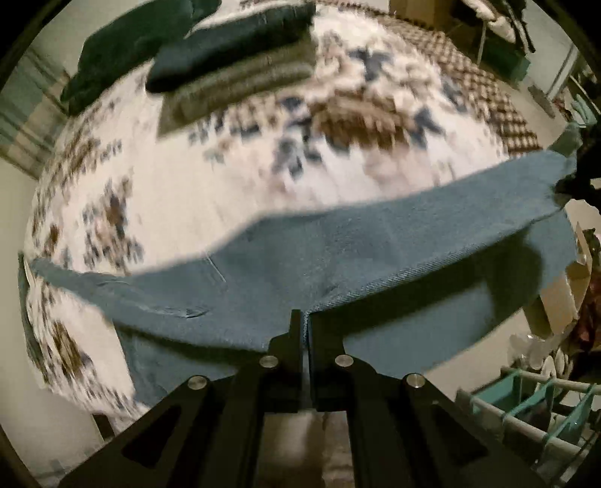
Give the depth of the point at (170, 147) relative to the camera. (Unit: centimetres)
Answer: 27.0 centimetres
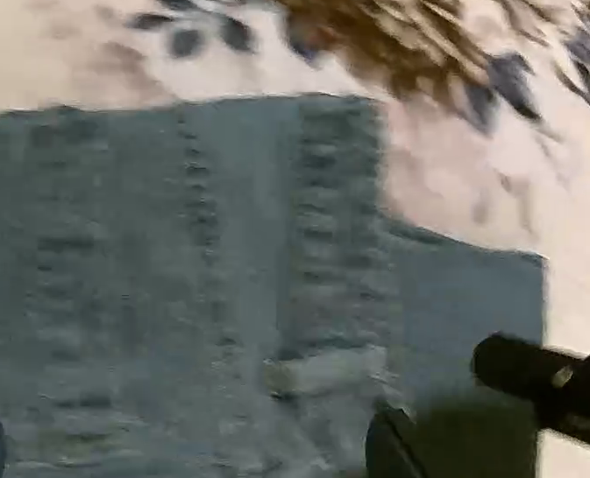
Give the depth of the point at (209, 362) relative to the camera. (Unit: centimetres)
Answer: 17.5 centimetres
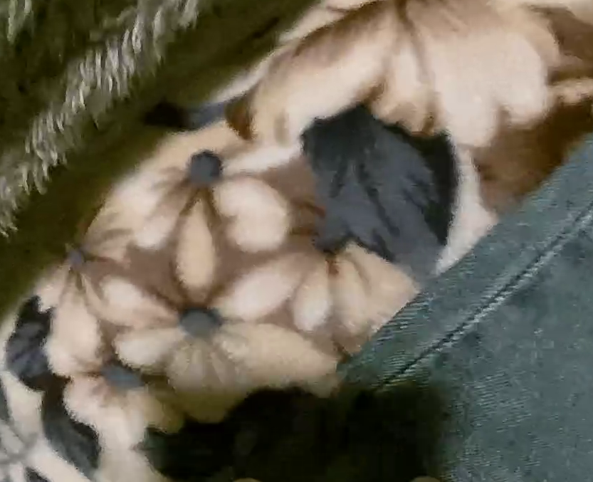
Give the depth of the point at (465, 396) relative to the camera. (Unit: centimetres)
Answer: 9.7 centimetres
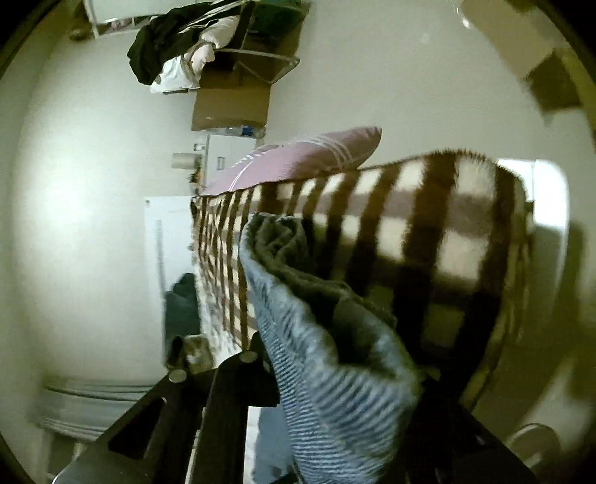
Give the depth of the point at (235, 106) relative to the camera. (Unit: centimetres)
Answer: 118.2 centimetres
